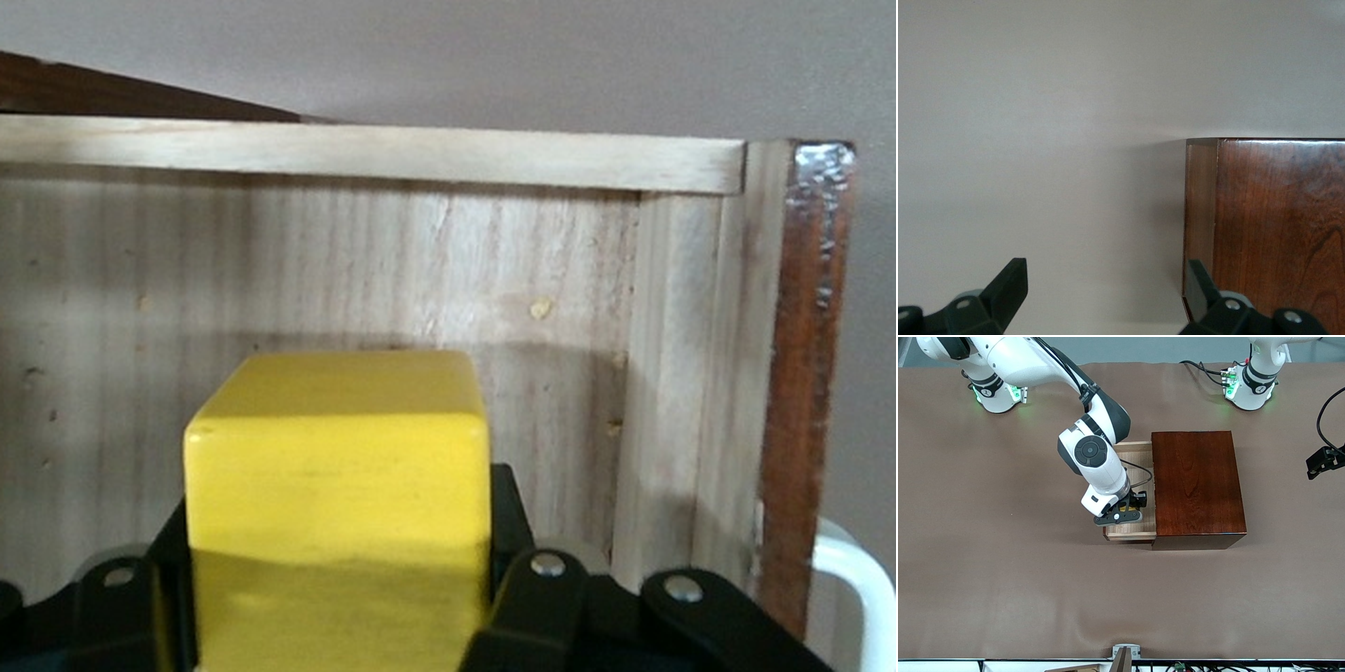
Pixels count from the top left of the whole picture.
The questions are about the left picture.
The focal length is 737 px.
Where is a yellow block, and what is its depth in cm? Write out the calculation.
Location: (340, 505)
Edges: (187, 518), (490, 518)
Apparent size = 490 - 187 = 303 px
Actual size ~ 5.0 cm
Distance = focal length * actual size / apparent size = 737 * 5.0 / 303 = 12.2 cm
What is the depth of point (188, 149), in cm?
13.4
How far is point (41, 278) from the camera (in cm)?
17.4
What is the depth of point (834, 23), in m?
0.277
